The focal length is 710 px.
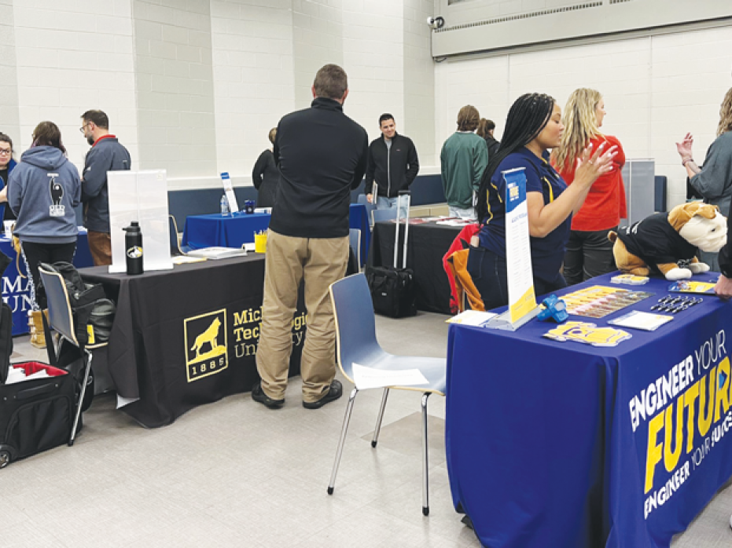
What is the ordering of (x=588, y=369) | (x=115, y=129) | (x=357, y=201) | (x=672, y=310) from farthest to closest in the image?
(x=357, y=201), (x=115, y=129), (x=672, y=310), (x=588, y=369)

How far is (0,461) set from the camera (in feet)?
8.77

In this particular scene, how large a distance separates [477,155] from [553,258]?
4147 millimetres

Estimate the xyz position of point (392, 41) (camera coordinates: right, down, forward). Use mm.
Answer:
(335, -2943, 8956)

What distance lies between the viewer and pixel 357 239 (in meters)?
4.24

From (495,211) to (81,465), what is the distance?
6.06 ft

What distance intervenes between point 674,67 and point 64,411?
6.99m

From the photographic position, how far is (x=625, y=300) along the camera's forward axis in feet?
7.64

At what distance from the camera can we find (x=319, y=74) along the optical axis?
3.26 metres

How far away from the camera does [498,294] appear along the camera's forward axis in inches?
92.9

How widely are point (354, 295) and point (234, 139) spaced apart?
5245 millimetres

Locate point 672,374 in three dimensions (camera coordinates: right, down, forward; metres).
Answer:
(0.83, 0.27, 1.95)

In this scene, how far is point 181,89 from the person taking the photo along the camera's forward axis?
6.94 meters

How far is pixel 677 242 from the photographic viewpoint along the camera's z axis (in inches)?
103

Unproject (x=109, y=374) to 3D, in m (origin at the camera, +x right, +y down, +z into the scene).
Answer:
(-1.18, 0.46, 3.21)

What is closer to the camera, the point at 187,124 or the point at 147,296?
the point at 147,296

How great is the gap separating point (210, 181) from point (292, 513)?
5.34 meters

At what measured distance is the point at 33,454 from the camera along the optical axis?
9.23 ft

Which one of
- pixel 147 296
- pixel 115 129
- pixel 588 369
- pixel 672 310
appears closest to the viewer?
pixel 588 369

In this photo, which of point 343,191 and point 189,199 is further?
point 189,199

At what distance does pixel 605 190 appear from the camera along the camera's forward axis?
3.68 metres

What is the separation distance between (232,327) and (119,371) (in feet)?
2.06
